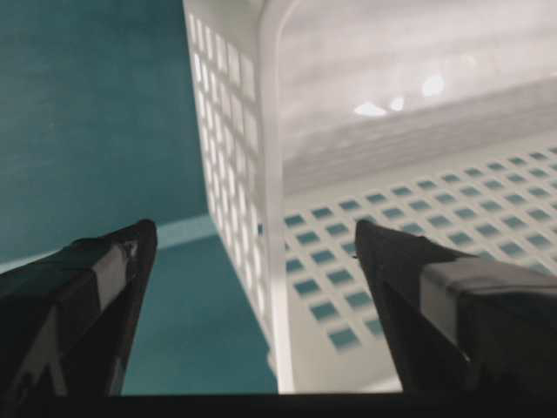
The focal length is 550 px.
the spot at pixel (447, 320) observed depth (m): 0.102
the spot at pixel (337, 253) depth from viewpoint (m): 0.258
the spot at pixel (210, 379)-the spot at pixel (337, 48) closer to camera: spot at pixel (337, 48)
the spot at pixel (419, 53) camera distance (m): 0.293
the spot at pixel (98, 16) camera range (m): 0.233
